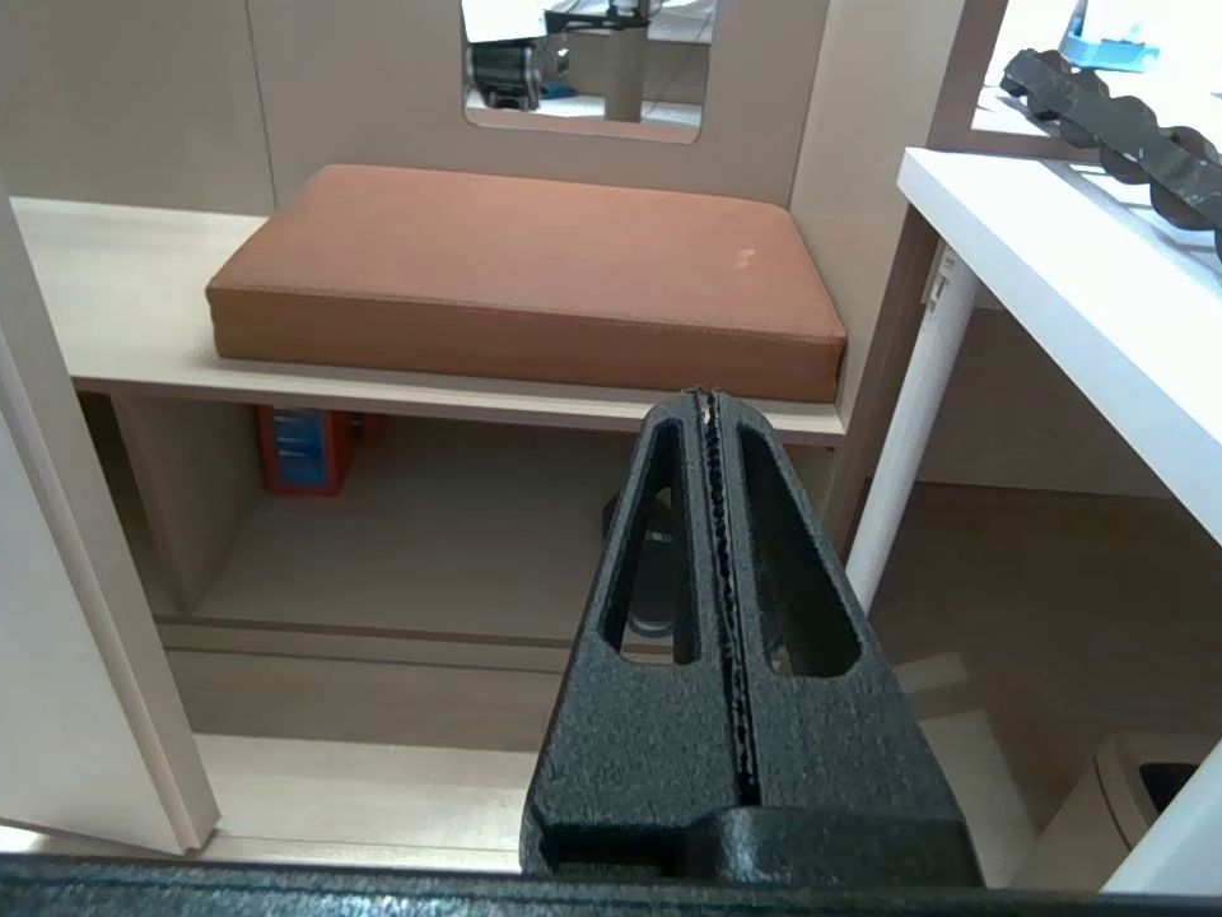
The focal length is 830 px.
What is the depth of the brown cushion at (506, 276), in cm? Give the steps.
Physical size ≈ 67.9 cm
Opposite edges: (233, 256), (828, 301)
Size in pixels = √((828 − 233)² + (301 − 256)²) = 597 px
Distance from the camera = focal length × physical size ÷ size in pixels = 830 × 67.9 ÷ 597 = 94.4 cm
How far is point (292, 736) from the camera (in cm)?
101.9
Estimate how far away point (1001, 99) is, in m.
0.83
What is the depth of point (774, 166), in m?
1.23
